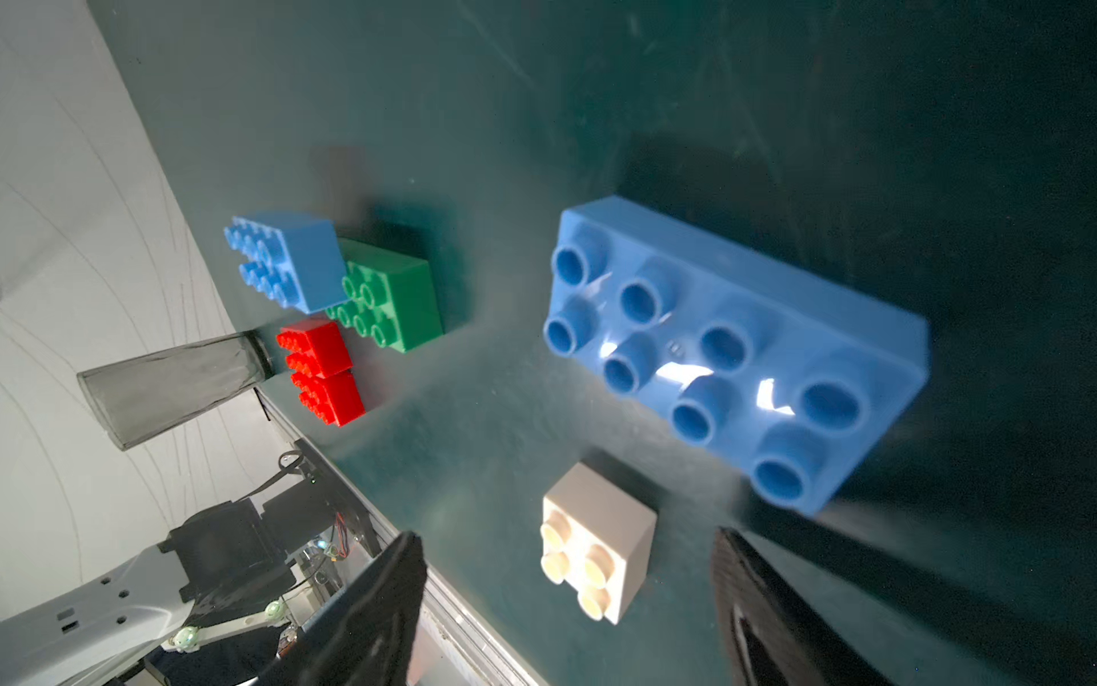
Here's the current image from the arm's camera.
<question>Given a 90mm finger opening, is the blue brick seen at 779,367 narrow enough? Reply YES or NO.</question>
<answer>YES</answer>
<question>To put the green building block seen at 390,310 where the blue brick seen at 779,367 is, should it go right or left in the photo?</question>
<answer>right</answer>
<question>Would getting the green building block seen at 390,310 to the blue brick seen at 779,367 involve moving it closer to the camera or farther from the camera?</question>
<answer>closer</answer>
